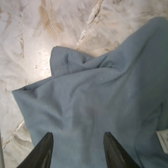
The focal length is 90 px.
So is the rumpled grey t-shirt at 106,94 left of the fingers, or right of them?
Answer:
right
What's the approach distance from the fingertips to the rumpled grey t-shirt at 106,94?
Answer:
5.5cm
